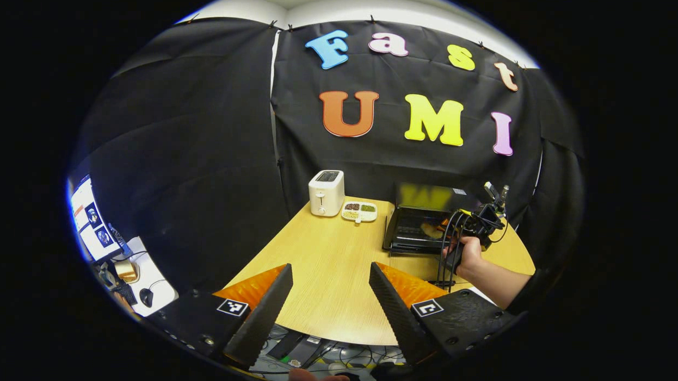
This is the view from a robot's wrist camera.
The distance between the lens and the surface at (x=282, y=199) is 95.6 cm.
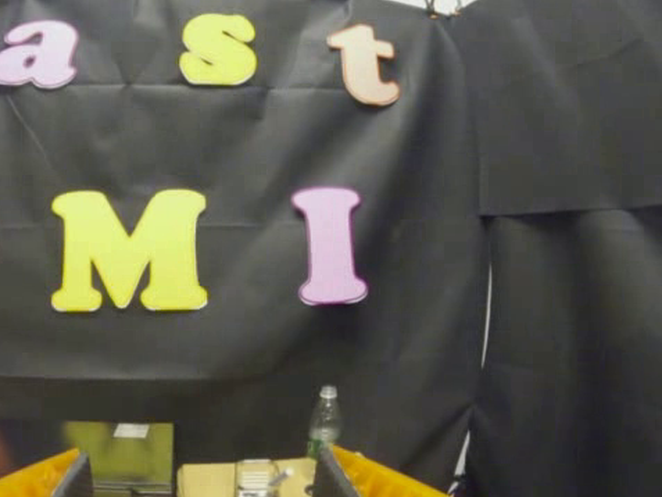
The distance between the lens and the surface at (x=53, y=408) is 78.7 cm.
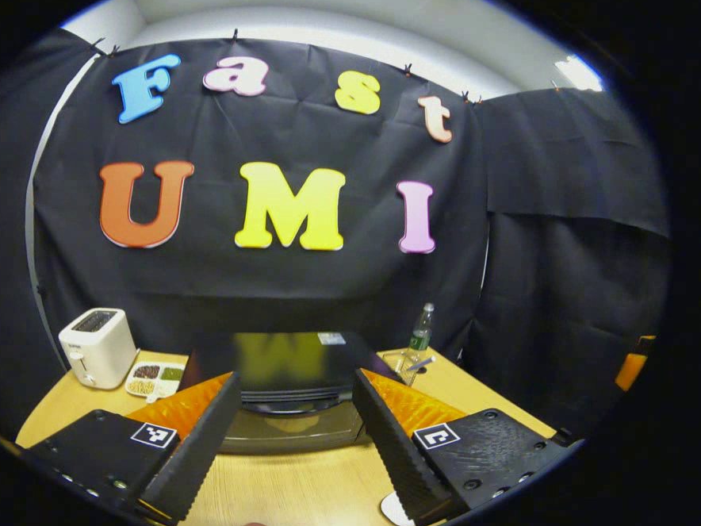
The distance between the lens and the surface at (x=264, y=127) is 62.0 cm.
